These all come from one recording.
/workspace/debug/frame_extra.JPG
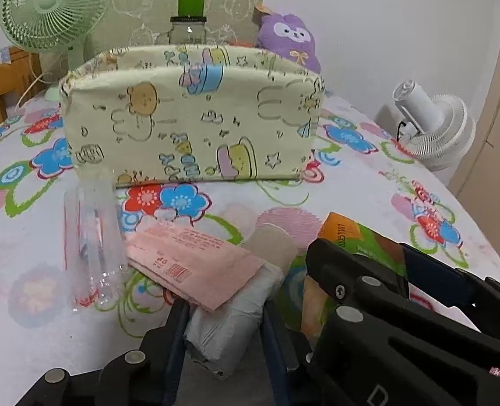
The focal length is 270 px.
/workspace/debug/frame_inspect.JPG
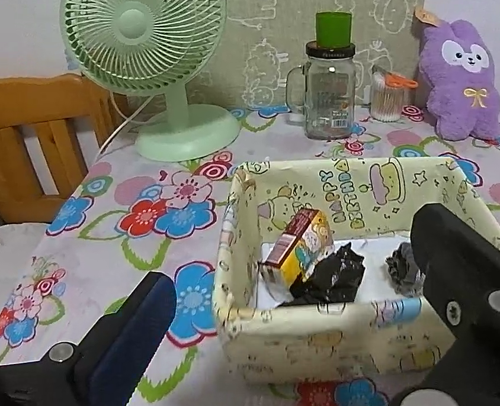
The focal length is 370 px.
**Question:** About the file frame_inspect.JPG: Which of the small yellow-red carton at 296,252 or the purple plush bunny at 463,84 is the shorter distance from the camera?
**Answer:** Looking at the small yellow-red carton at 296,252 and the purple plush bunny at 463,84, what sits nearer the lens is the small yellow-red carton.

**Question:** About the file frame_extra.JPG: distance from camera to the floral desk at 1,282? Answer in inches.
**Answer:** The floral desk at 1,282 appears at a camera distance of 4.6 inches.

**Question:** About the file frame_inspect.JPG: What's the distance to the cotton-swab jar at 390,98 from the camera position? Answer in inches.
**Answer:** Relative to the camera, the cotton-swab jar at 390,98 sits at a depth of 21.2 inches.

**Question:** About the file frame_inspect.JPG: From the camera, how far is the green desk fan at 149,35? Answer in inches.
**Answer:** The distance between the lens and the green desk fan at 149,35 is 14.7 inches.

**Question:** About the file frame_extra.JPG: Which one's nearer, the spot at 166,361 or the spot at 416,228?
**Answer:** The spot at 166,361 and the spot at 416,228 differ in depth, and the closer of them is the spot at 166,361.

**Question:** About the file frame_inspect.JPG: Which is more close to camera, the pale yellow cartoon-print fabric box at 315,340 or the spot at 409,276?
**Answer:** Measured from the camera, the closer of the pale yellow cartoon-print fabric box at 315,340 and the spot at 409,276 is the pale yellow cartoon-print fabric box at 315,340.

